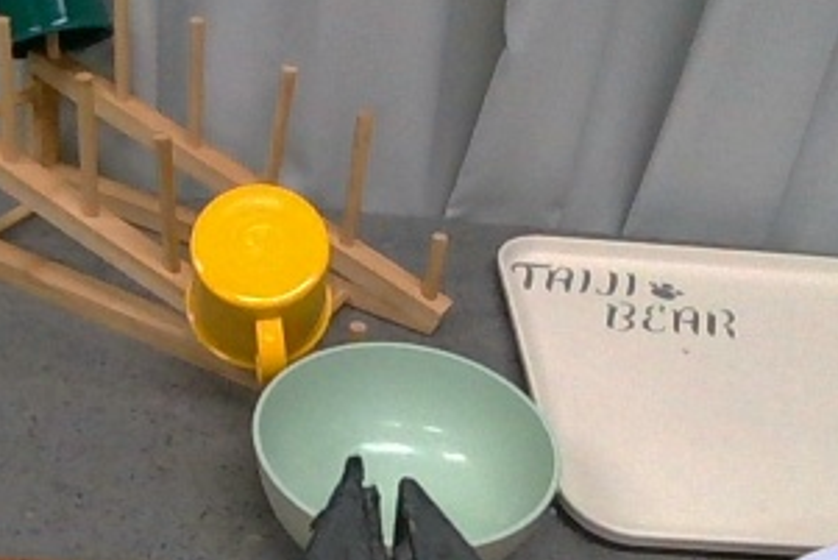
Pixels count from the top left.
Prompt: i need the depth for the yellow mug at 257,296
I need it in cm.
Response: 52.0 cm

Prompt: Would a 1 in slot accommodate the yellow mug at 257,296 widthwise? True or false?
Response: False

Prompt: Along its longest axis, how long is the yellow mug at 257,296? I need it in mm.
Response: 93 mm

